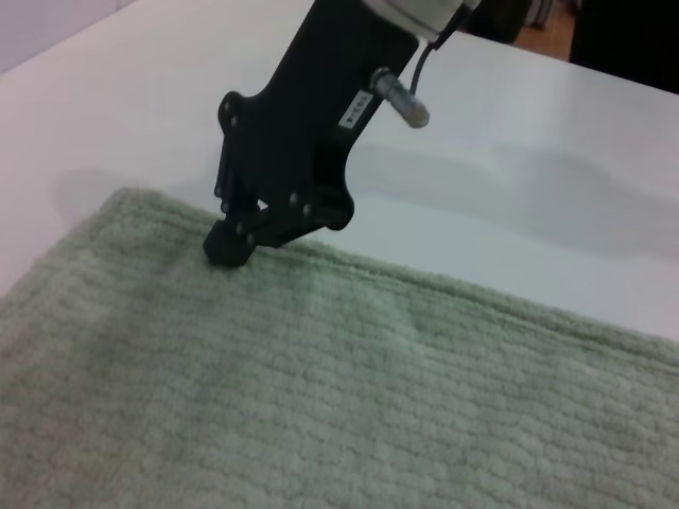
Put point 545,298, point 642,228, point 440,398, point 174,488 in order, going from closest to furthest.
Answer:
1. point 174,488
2. point 440,398
3. point 545,298
4. point 642,228

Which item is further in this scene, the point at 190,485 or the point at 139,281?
the point at 139,281

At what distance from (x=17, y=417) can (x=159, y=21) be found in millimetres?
400

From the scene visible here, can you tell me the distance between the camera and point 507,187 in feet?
1.450

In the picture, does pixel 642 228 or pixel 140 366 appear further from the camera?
pixel 642 228

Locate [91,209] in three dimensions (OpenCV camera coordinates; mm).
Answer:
(-129, -26, 349)

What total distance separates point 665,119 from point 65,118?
0.493 meters

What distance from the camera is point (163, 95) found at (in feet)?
1.498

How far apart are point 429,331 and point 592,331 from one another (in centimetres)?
8.6

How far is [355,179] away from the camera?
41.8 cm

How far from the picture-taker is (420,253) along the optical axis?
36.8cm

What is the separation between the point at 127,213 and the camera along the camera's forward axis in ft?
1.134

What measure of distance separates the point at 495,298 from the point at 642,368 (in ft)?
0.256

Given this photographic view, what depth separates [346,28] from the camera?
9.51 inches

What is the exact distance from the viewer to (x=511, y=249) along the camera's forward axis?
0.387 meters

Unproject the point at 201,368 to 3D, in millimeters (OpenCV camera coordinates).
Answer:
(-57, 48, 280)

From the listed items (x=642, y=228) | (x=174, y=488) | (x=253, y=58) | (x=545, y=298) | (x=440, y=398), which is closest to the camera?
(x=174, y=488)

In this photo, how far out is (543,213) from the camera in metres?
0.423

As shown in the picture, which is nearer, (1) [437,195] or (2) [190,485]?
(2) [190,485]

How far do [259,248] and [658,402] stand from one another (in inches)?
8.25

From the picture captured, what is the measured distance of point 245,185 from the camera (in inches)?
11.41

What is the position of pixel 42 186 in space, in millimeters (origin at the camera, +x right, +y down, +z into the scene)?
(-159, -39, 358)

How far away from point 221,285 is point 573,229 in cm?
23.2
